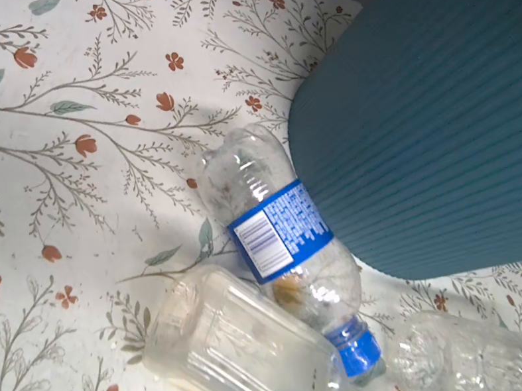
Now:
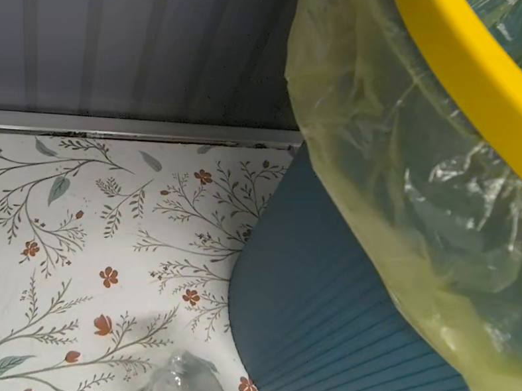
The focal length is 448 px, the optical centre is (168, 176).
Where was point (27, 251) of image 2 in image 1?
[94, 13]
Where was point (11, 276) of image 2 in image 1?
[76, 31]
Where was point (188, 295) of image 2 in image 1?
[251, 101]
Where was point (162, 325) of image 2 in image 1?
[223, 119]
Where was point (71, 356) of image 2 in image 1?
[131, 119]
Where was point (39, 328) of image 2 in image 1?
[102, 85]
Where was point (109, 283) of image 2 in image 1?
[174, 67]
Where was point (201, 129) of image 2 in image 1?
out of view
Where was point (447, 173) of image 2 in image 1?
out of view
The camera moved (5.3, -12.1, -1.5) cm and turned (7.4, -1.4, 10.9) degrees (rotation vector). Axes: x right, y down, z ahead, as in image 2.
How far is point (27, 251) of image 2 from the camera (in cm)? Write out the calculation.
Same point in image 1: (94, 13)
Lens distortion: small, but non-square pixels can throw off triangulation
Depth by eye: about 38.2 cm
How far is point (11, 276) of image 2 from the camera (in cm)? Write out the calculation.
Same point in image 1: (76, 31)
Lens distortion: small, but non-square pixels can throw off triangulation
Depth by eye: about 36.7 cm
